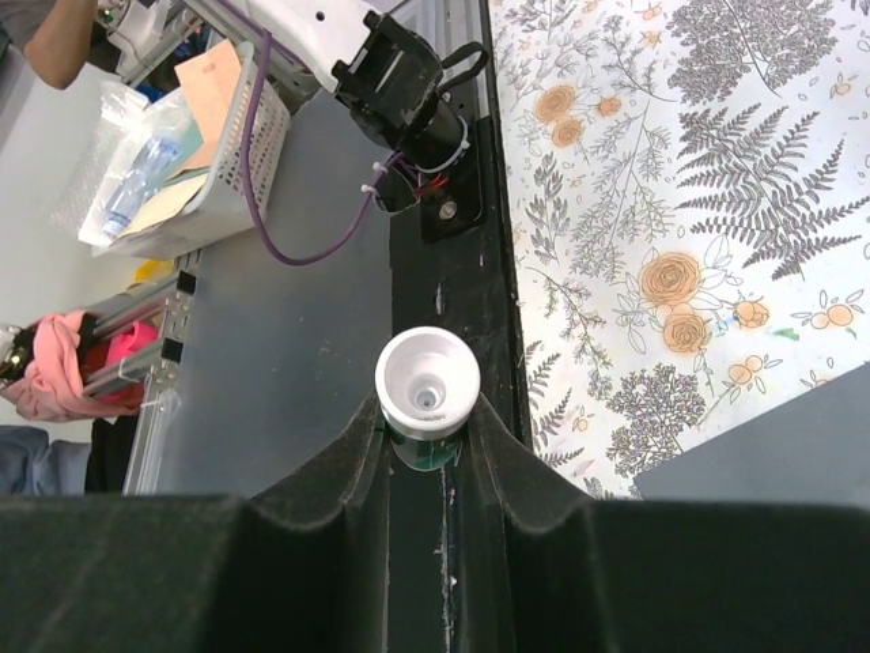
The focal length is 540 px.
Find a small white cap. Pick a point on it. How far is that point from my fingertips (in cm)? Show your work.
Where the fingertips would meet: pixel (430, 401), depth ≈ 14.9 cm
Small white cap: pixel (427, 373), depth ≈ 10.2 cm
Forward = object depth - fingertip depth = 10.2 - 14.9 = -4.7 cm
Right of the fingertips ≈ 0.0 cm
Down from the fingertips ≈ -1.1 cm
Straight-line distance = sqrt(forward^2 + right^2 + down^2) = sqrt((-4.7)^2 + 0.0^2 + (-1.1)^2) = 4.8 cm
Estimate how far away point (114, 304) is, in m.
0.894
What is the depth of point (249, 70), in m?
0.681
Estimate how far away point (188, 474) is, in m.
0.627
